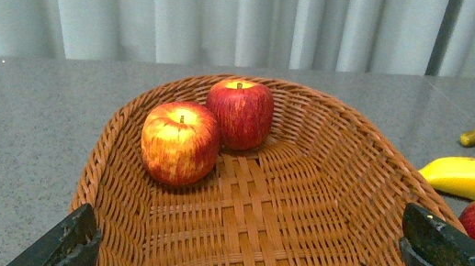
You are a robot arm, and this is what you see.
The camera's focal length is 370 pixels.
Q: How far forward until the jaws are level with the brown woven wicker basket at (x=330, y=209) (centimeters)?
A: 15.5 cm
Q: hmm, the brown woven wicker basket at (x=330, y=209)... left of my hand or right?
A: right
